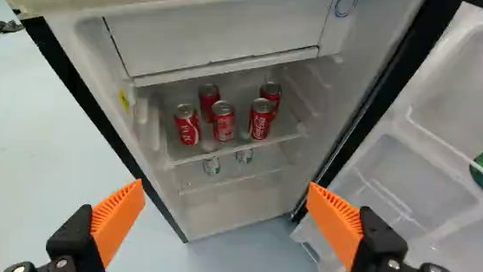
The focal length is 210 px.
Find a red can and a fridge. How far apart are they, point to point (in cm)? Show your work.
Red can: at (186, 115), depth ~ 49.0 cm
Fridge: at (374, 36), depth ~ 32.2 cm
Offset across the image ~ 34.5 cm
Depth offset = 49.0 - 32.2 = 16.8 cm
Total distance = sqrt(offset across the image**2 + depth offset**2) = sqrt(34.5**2 + 16.8**2) = 38.4 cm
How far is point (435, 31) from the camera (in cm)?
25.4
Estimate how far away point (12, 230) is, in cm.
78.6
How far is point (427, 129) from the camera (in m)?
0.280
